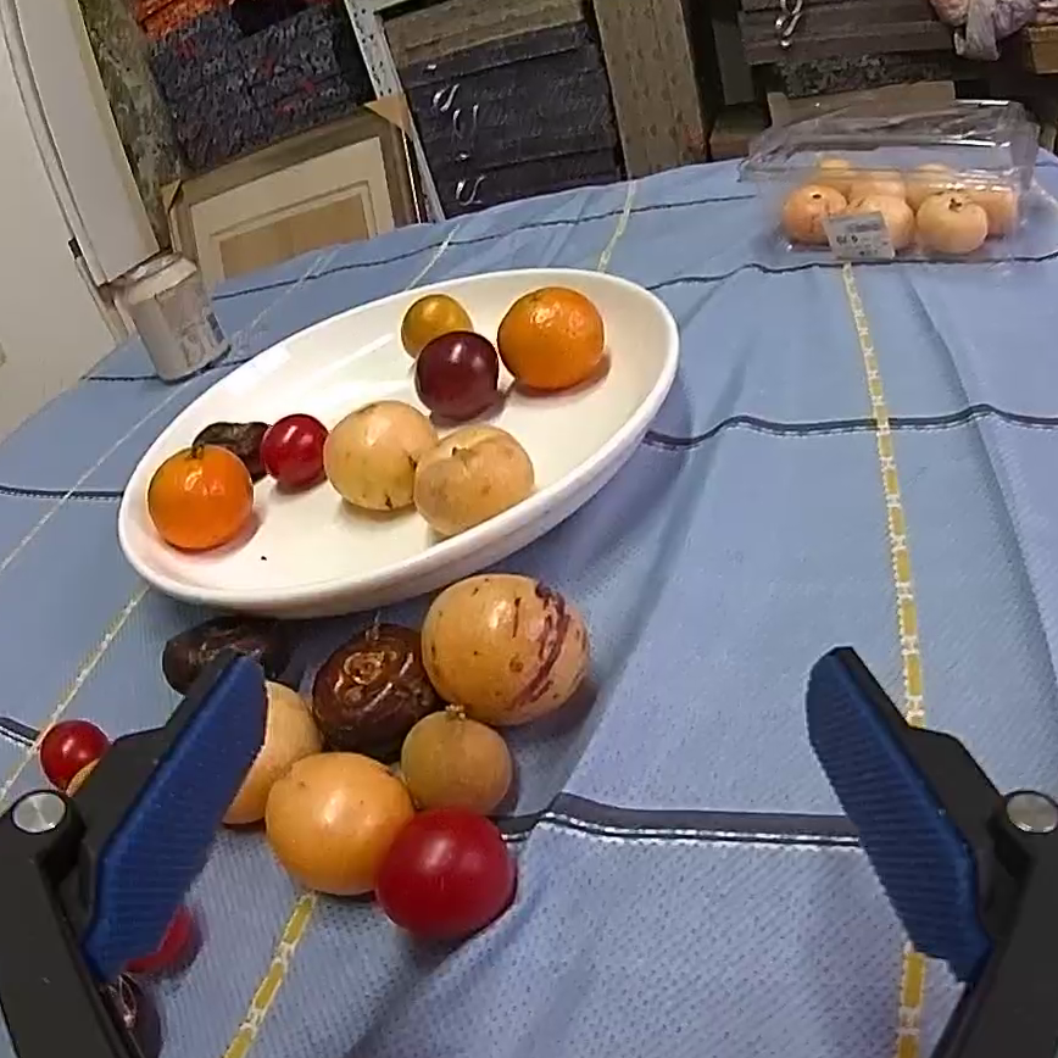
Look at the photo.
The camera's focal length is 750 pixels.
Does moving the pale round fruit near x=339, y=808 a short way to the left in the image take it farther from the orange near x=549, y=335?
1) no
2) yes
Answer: 2
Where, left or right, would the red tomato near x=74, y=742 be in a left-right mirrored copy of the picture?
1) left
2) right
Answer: 2
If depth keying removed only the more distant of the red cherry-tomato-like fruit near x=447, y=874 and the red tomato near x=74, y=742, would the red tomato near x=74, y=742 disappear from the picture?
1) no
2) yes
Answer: 2
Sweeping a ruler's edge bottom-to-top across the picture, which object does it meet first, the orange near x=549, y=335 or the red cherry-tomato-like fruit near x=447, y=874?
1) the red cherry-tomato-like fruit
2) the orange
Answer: 1
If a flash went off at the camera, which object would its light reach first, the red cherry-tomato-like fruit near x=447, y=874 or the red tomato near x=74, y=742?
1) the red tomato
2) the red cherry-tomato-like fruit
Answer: 2
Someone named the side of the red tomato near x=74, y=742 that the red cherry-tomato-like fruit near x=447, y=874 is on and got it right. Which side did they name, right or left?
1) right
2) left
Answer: 1
